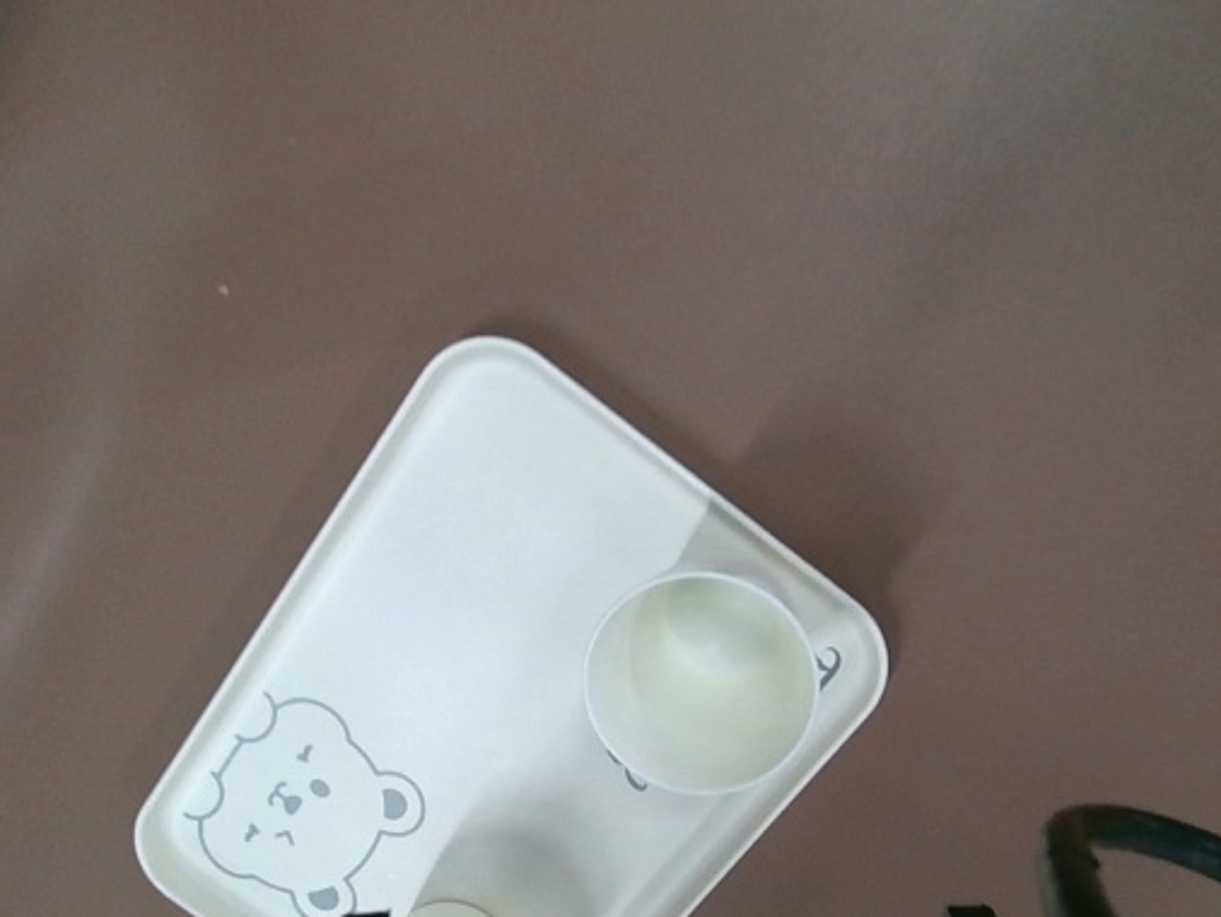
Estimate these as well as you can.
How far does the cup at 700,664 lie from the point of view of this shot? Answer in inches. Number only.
15.3
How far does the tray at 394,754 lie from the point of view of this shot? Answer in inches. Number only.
16.3
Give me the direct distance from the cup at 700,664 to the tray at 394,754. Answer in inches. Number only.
5.7
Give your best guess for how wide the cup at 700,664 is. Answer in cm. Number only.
8.2
